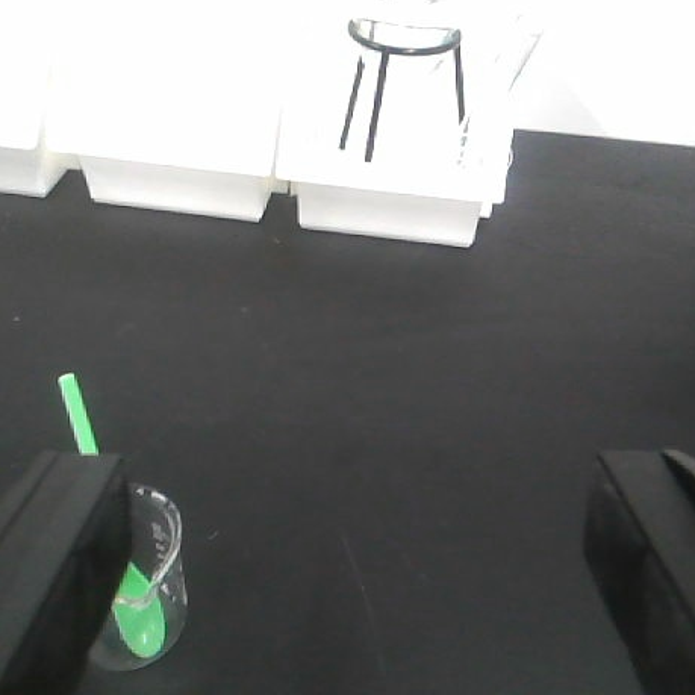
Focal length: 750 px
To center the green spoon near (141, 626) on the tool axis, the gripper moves 91 millimetres to the left and 167 millimetres down.
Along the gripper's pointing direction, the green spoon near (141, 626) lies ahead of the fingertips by 146 millimetres.
